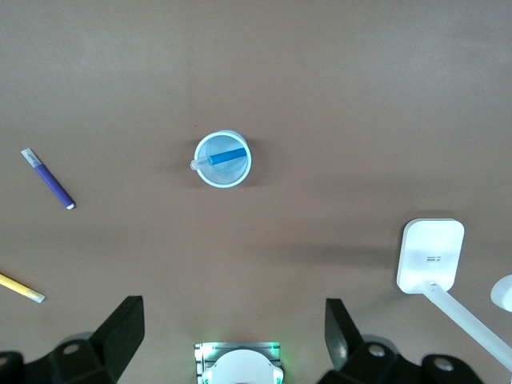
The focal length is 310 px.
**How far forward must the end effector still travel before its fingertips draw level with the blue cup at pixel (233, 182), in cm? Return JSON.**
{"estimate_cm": 35.9}

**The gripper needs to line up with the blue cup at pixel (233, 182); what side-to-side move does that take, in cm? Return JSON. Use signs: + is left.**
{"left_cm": 2.7}

